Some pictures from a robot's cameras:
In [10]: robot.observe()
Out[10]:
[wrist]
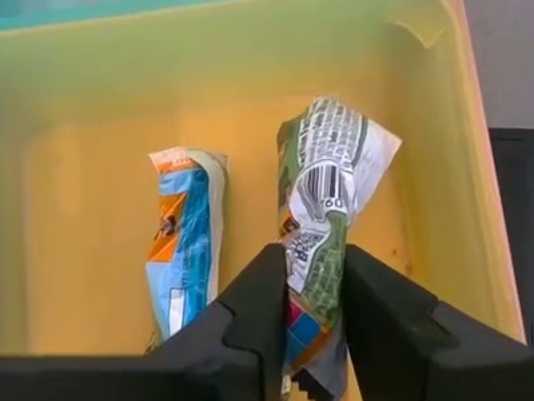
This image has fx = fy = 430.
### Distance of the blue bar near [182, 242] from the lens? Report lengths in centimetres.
16.3

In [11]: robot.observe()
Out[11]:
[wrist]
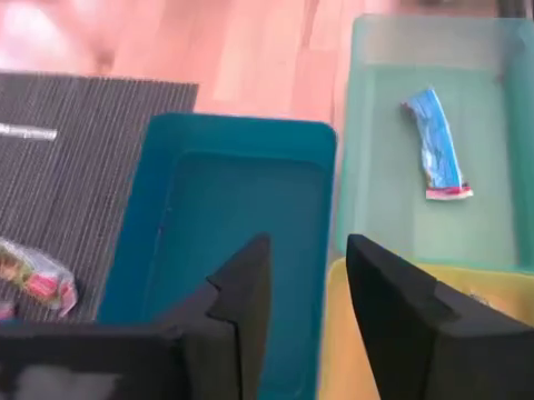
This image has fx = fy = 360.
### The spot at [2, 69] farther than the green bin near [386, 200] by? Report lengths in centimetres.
11.0

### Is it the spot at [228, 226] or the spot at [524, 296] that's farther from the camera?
spot at [228, 226]

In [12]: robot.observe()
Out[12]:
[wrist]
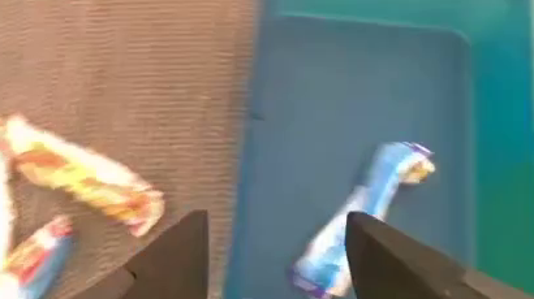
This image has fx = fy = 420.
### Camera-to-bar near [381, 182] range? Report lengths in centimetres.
29.2

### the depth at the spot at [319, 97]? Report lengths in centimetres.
34.2

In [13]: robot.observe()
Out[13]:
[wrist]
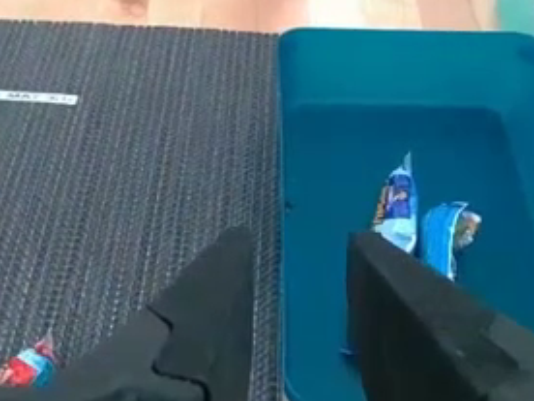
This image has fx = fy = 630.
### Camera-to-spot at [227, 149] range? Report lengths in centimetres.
45.4

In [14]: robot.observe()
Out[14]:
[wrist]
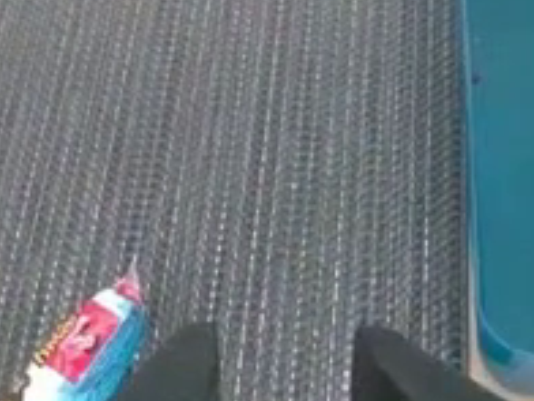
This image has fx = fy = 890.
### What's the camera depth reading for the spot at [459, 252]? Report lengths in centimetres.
36.5

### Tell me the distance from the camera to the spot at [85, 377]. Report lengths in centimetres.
32.8

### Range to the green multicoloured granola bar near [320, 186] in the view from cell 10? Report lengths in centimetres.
9.6

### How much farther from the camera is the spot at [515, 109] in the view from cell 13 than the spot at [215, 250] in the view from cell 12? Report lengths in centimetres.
15.7

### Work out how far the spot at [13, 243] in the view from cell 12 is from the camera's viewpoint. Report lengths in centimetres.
29.6

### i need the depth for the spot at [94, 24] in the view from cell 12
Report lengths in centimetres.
34.8

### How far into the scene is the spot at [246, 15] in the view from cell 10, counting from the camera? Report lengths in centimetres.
14.3

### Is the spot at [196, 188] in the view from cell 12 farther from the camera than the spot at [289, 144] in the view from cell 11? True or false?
False

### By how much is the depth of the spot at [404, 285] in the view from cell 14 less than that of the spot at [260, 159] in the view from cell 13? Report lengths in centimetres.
9.0

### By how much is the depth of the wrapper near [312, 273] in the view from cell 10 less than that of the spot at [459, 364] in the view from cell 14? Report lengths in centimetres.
25.4

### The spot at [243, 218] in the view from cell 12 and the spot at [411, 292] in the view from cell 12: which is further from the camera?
spot at [243, 218] in the view from cell 12

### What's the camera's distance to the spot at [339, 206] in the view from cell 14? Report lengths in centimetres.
38.1

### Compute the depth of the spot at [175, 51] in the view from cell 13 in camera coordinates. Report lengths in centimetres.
50.7

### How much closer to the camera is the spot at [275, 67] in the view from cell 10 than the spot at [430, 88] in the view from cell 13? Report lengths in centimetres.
29.1

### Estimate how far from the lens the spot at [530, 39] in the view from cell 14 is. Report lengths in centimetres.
40.8

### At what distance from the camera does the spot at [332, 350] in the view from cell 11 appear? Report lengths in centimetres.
33.4

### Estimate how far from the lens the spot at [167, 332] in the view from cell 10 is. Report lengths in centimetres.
16.0

